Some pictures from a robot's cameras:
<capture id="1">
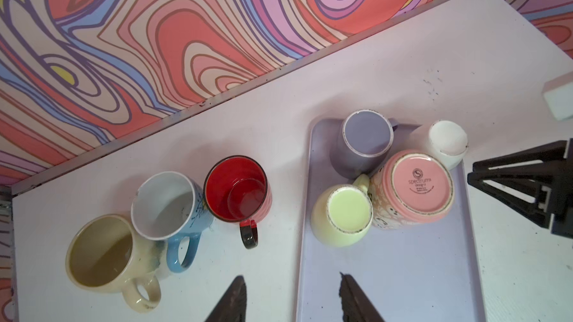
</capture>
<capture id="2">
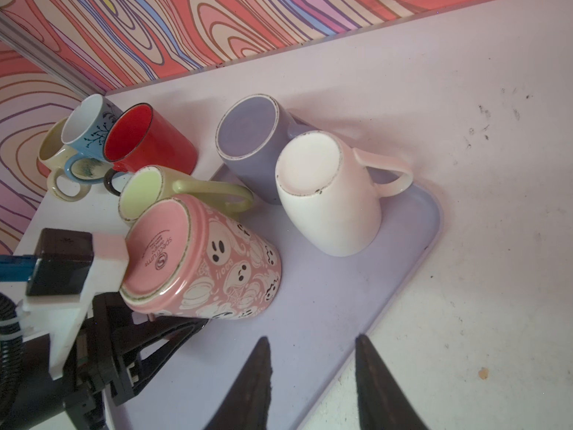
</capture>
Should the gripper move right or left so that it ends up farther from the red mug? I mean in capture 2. right
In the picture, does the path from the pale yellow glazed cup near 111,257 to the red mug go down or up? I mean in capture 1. up
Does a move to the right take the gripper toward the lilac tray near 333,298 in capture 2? yes
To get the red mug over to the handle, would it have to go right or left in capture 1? left
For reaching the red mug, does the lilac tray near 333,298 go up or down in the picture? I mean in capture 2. up
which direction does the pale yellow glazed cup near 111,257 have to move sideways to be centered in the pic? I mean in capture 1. right
